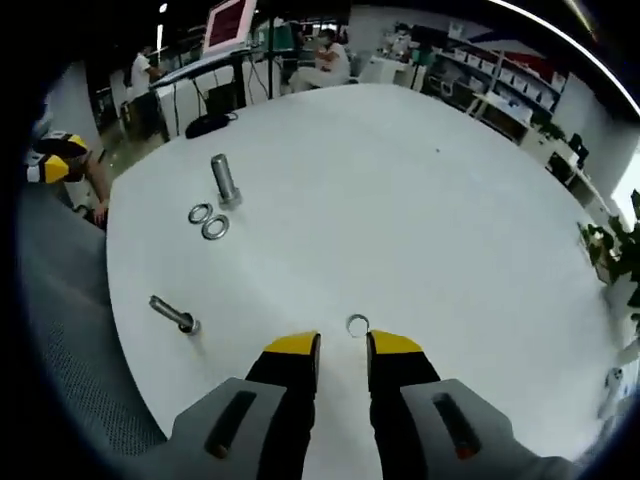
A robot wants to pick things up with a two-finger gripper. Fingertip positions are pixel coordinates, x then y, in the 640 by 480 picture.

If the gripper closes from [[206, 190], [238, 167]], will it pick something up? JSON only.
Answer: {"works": true}

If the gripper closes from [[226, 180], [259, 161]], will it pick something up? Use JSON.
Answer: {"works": false, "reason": "finger_hits_object"}

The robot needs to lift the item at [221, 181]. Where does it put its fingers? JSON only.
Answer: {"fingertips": [[203, 184], [246, 173]]}

